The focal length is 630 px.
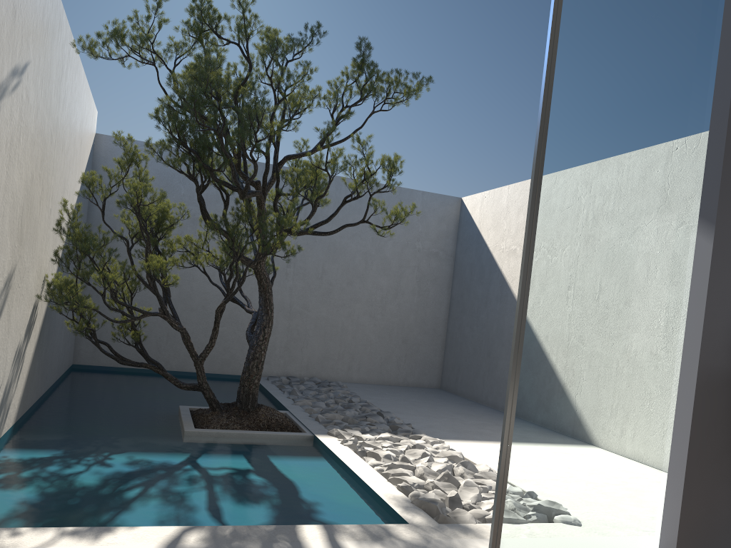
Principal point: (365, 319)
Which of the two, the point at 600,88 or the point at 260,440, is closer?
the point at 600,88

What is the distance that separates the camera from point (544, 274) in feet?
8.91

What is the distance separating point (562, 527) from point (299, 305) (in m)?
5.92

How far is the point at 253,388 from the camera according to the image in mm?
5204

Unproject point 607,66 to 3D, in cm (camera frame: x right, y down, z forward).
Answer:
(106, -111, 276)

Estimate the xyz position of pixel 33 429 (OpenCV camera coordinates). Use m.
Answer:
(-2.35, 0.77, 4.46)

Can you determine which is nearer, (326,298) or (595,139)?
(595,139)

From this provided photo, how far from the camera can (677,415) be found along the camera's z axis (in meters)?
2.95

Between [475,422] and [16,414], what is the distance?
4170 millimetres

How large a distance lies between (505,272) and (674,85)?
4.86 meters

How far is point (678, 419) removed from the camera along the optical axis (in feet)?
9.65

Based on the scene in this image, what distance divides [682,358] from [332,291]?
5.89 metres

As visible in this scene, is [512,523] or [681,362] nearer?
[512,523]

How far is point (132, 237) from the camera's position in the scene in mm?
5005

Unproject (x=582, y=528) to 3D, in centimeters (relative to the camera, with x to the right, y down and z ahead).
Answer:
(98, 94, 285)

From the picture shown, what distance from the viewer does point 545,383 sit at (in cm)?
275

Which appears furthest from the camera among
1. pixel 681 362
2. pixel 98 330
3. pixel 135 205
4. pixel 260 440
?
pixel 98 330

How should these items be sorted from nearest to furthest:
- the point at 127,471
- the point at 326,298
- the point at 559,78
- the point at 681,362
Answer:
the point at 559,78 < the point at 681,362 < the point at 127,471 < the point at 326,298

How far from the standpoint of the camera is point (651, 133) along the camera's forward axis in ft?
9.36

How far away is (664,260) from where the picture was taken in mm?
2915

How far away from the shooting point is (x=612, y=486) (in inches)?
114

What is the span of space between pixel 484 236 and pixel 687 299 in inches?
213

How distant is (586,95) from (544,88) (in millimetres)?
222
